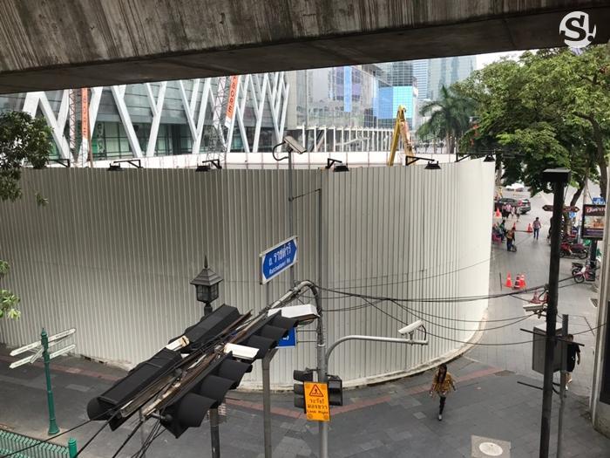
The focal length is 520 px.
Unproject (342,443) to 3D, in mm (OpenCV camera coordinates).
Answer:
(770, 4356, 10477)

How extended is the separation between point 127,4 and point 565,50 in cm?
2198

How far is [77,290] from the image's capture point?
14.2m

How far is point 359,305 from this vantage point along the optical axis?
1249 cm

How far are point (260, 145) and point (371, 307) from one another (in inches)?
2312

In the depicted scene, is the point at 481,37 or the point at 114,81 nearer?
the point at 481,37

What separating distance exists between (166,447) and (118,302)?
4656 mm

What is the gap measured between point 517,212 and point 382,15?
38024 mm

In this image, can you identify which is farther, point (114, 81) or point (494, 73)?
point (494, 73)

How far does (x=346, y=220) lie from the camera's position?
39.7 ft

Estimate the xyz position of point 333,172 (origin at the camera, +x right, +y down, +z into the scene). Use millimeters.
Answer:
(645, -1290, 11742)

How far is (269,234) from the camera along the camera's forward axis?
39.6 ft

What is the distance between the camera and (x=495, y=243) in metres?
32.1

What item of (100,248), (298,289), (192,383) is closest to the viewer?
(192,383)

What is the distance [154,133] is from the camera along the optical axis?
4150cm

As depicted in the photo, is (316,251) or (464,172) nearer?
(316,251)

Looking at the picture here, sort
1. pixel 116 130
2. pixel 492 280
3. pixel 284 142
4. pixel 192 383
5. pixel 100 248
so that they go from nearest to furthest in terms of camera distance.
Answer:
1. pixel 192 383
2. pixel 284 142
3. pixel 100 248
4. pixel 492 280
5. pixel 116 130

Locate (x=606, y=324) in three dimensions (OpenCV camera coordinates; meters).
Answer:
(6.16, 1.96, 10.52)

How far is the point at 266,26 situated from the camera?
5.79 m

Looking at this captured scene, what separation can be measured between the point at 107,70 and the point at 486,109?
2557 cm

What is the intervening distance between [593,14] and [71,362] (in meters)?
14.4

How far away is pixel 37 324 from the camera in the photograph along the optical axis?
15.0 meters

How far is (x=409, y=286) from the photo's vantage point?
42.4ft
